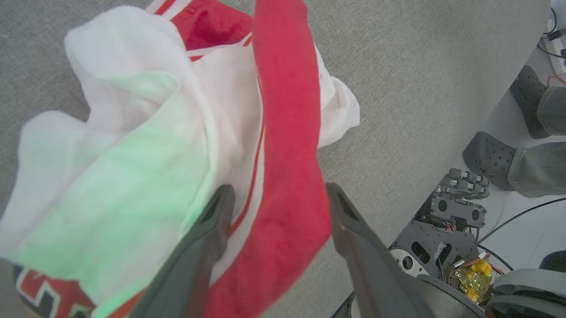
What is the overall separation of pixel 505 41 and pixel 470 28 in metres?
0.071

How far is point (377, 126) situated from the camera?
0.194m

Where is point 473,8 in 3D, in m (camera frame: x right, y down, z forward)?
(0.214, -0.168, 0.237)

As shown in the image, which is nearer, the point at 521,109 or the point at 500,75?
the point at 500,75

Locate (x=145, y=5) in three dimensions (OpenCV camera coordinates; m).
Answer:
(-0.088, -0.098, 0.138)

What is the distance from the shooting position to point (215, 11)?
0.135m

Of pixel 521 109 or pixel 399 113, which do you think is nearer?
pixel 399 113

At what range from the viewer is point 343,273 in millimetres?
191

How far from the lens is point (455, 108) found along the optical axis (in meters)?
0.232

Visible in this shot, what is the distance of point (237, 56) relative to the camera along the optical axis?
0.354ft

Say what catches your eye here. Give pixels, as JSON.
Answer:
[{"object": "garment", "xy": [285, 130]}]

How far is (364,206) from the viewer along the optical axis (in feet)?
0.637

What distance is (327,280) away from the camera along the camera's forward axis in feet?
0.611

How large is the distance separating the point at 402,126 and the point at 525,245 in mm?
1137

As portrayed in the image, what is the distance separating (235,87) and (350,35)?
5.00 inches

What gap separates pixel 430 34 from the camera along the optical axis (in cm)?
21.3

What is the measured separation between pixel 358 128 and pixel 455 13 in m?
0.181

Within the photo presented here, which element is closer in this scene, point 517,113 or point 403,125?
point 403,125
